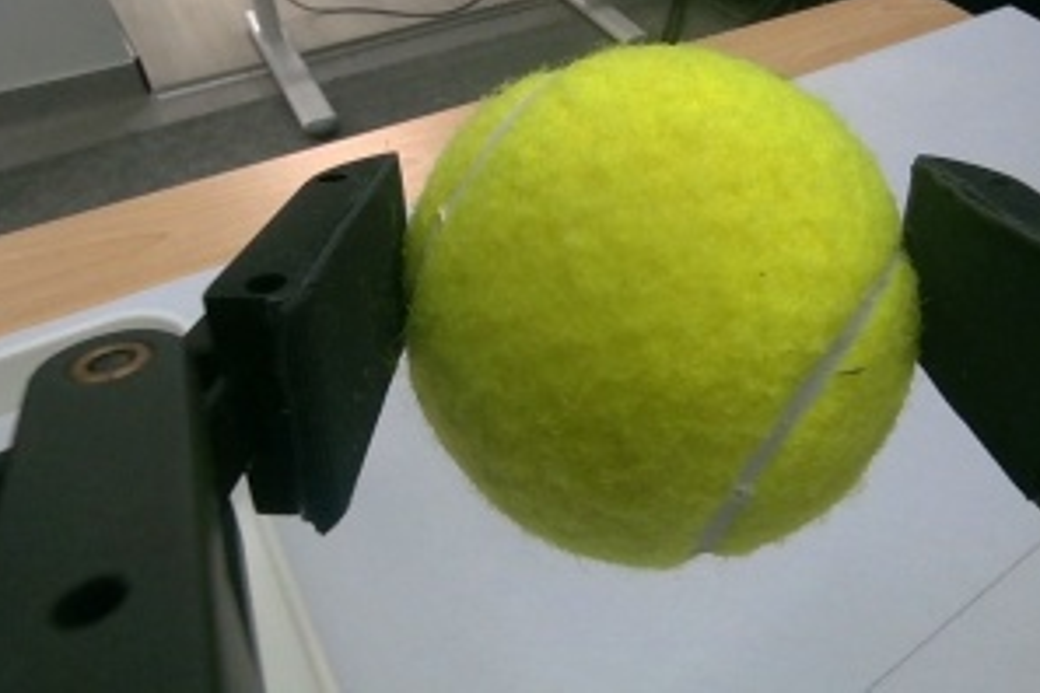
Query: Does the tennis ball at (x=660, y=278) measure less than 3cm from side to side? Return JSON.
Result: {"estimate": false}
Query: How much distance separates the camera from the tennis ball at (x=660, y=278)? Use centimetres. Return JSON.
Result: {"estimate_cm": 8.6}
